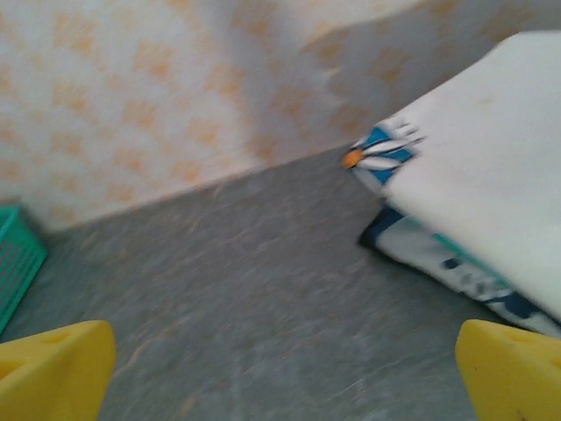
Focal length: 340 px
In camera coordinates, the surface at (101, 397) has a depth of 89 mm.
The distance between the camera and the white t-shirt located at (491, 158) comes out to 234 mm.
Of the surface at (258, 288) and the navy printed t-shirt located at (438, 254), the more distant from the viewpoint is the surface at (258, 288).
